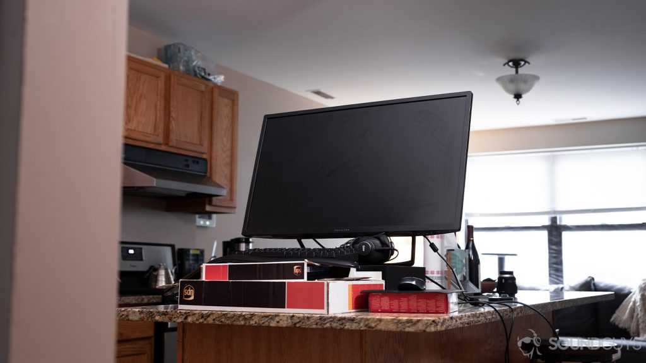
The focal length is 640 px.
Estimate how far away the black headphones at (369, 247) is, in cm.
145.6
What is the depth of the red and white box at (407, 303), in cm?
114.1
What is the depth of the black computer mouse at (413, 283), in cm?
116.6
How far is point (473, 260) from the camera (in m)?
2.086
